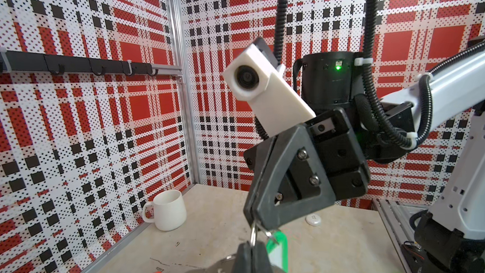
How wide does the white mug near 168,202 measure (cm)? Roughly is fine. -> About 14 centimeters.
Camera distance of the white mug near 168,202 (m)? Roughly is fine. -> About 0.61 meters.
